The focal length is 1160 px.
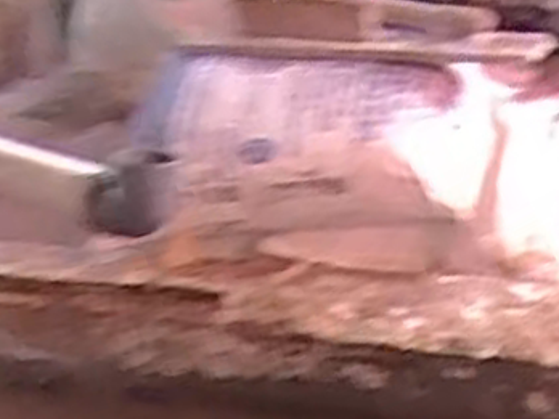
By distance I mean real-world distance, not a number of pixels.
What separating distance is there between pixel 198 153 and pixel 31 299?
0.308 m

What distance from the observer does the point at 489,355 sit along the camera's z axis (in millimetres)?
1501

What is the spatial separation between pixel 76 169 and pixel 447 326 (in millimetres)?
597

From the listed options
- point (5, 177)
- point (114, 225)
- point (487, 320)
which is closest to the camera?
point (114, 225)

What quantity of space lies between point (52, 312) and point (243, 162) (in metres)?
0.337

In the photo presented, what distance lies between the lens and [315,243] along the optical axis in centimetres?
164.5

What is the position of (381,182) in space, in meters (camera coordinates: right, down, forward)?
(0.142, -0.037, 1.604)

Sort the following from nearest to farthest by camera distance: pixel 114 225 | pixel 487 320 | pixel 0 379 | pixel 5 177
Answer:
pixel 114 225, pixel 5 177, pixel 487 320, pixel 0 379

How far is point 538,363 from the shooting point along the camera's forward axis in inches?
58.15

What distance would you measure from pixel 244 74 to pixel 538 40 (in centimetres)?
42.7

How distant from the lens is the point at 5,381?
1.707 m

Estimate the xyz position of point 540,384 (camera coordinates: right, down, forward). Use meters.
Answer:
(0.343, 0.229, 1.494)

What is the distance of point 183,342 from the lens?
1.595 meters

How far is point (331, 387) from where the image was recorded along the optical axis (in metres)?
1.601

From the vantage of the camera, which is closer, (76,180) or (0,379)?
(76,180)

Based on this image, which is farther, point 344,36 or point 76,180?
point 344,36

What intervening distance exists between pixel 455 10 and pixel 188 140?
440mm

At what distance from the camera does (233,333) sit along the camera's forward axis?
1.565 m

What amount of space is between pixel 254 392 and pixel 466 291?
32.9 cm

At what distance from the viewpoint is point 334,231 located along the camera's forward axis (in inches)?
64.09

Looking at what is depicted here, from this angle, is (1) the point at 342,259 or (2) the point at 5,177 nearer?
(2) the point at 5,177

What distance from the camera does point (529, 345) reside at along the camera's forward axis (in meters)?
1.490

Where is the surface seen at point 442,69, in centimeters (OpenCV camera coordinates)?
(23.4, -19.8, 166.3)
